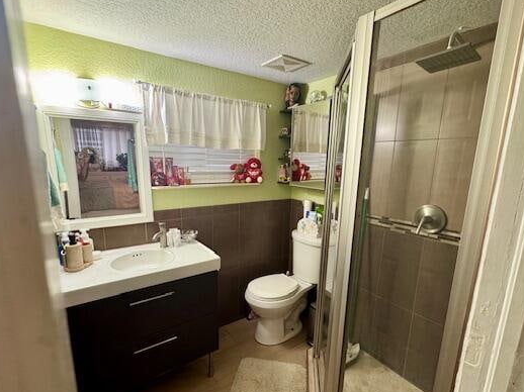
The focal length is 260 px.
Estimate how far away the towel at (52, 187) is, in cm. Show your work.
Endpoints: (48, 171), (53, 207)
True size ≈ 19.1 cm
Size in the image = √((53 - 48)² + (207 - 171)²) = 36 px
Distance from the camera = focal length · true size / size in the image = 260 · 19.1 / 36 = 137.9 cm
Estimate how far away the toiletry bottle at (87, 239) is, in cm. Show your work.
Endpoints: (82, 229), (93, 250)
True size ≈ 13.8 cm
Size in the image = √((93 - 82)² + (250 - 229)²) = 24 px
Distance from the camera = focal length · true size / size in the image = 260 · 13.8 / 24 = 149.5 cm
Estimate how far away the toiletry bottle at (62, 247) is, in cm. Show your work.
Endpoints: (61, 232), (64, 266)
True size ≈ 18.6 cm
Size in the image = √((64 - 61)² + (266 - 232)²) = 34 px
Distance from the camera = focal length · true size / size in the image = 260 · 18.6 / 34 = 142.2 cm
